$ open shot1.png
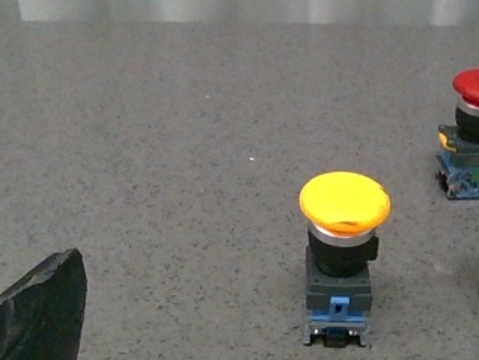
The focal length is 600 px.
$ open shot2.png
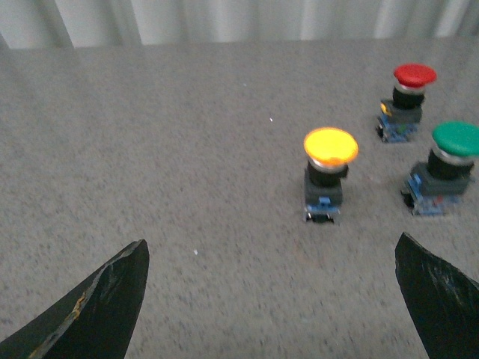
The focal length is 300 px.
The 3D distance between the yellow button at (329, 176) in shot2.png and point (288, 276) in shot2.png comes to 8.1cm.
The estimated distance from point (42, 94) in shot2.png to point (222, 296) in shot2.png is 46.2cm.
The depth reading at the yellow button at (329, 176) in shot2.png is 22.5cm.
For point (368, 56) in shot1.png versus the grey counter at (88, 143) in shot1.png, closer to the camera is the grey counter at (88, 143) in shot1.png.
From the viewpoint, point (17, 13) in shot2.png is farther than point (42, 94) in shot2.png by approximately 11.5cm.
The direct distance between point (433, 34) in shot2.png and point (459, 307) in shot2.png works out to 65.5cm.
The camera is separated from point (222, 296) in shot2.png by 21.4cm.
